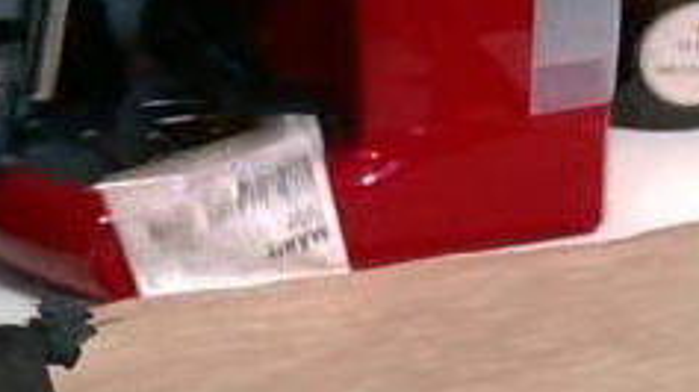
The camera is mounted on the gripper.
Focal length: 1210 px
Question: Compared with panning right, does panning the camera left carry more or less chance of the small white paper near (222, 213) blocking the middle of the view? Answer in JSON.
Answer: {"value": "more"}

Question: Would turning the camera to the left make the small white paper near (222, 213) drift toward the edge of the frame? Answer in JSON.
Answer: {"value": "no"}

